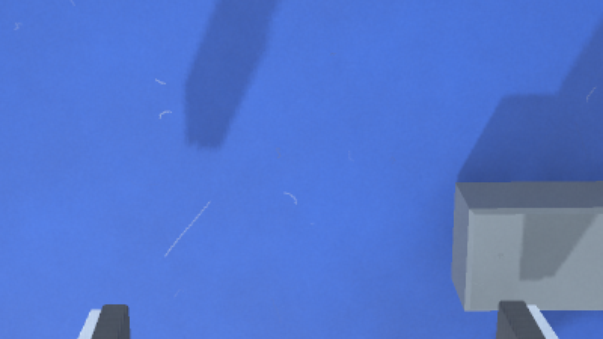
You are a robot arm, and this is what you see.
[request] Where is the spot at pixel (97,130) left-right relative to the gripper fingers, and how far?
A) 55 mm right B) 55 mm left
[reply] B
[request] If I want the fingers aimed exactly at the block near (546,244), how do I shift them without going forward?
A) 57 mm left, then 17 mm up B) 57 mm right, then 17 mm up
[reply] B
[request] Robot, how far forward along the gripper's pointing direction is the block near (546,244) from your fingertips?
[reply] 12 mm
